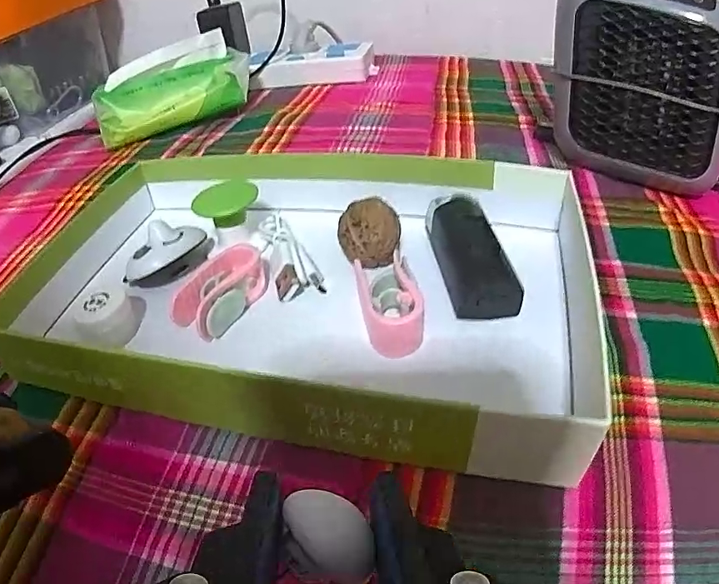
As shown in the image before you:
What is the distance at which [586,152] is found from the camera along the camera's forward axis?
290 millimetres

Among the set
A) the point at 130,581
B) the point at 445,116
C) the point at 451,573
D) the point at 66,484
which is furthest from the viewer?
the point at 445,116

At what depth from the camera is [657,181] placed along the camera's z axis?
279 millimetres

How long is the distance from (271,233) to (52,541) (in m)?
0.168

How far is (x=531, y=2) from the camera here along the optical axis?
1.612ft

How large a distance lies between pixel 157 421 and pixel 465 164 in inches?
7.01

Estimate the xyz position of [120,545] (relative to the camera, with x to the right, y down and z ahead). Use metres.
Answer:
(-0.077, 0.081, 0.138)

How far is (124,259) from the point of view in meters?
0.261

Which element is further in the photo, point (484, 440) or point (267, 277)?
point (267, 277)

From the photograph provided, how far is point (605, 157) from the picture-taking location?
0.284m

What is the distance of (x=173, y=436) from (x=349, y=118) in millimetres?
293

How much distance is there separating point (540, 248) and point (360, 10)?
448mm

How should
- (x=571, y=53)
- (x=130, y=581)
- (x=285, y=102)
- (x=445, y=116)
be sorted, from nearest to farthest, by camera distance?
(x=130, y=581) < (x=571, y=53) < (x=445, y=116) < (x=285, y=102)

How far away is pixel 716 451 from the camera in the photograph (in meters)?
0.147

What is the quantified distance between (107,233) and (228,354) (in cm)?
12.1

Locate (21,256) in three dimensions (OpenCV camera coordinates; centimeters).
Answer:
(-22.5, -3.1, 29.0)

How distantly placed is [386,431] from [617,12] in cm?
26.1

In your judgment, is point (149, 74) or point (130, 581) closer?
point (130, 581)

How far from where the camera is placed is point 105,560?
13.4 centimetres

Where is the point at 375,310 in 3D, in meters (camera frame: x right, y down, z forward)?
(0.006, 0.007, 0.188)

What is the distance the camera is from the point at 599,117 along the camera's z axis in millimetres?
275

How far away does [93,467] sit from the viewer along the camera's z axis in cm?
16.2

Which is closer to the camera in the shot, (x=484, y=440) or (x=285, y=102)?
(x=484, y=440)
